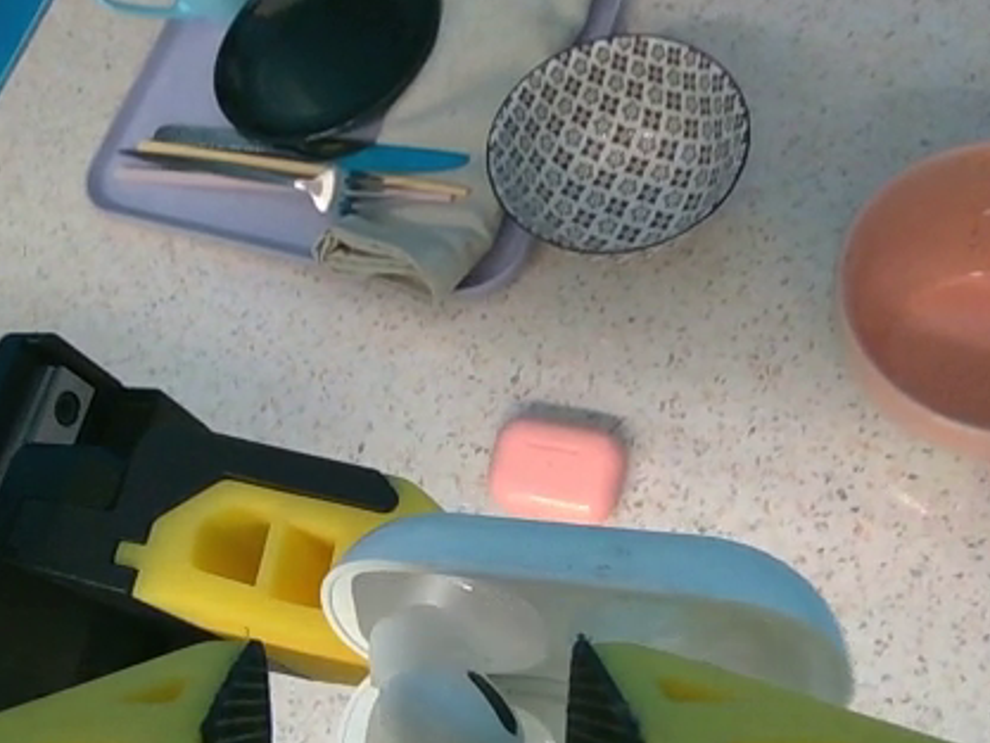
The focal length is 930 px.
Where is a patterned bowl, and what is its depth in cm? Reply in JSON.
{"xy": [618, 143], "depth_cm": 47.2}
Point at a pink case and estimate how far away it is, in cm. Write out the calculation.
Position in the image: (559, 473)
Endpoints: (491, 461), (620, 483)
Span in pixels = sqrt((620 - 491)^2 + (483 - 461)^2) = 131 px
Physical span ≈ 5.8 cm
Depth = focal length * physical span / span in pixels = 930 * 5.8 / 131 = 41.2 cm
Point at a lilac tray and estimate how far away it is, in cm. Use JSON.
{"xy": [264, 219], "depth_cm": 54.6}
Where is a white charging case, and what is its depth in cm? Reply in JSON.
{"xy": [532, 587], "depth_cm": 10.6}
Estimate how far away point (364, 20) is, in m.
0.56
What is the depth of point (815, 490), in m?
0.39
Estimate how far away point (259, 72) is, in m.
0.57
